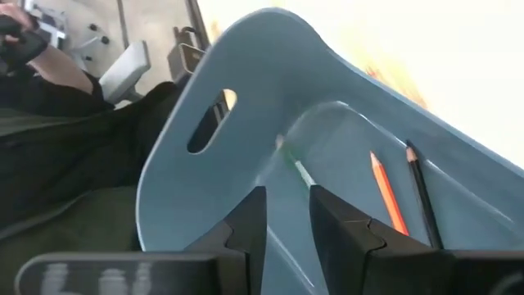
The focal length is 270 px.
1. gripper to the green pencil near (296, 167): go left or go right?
Right.
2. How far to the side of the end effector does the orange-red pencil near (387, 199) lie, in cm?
Right: 8.3 centimetres.
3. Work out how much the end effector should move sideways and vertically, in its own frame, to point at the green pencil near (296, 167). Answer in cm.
Right: 2.1 centimetres, down: 5.1 centimetres.
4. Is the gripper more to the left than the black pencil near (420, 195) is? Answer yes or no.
Yes.
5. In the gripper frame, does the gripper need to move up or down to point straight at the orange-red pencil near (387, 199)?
Down.
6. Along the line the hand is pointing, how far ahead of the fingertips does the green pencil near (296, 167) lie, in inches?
Approx. 5.4 inches.
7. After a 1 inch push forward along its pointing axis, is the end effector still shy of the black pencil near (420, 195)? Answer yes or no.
Yes.
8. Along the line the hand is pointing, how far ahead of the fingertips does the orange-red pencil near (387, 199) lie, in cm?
Approx. 7.7 centimetres.
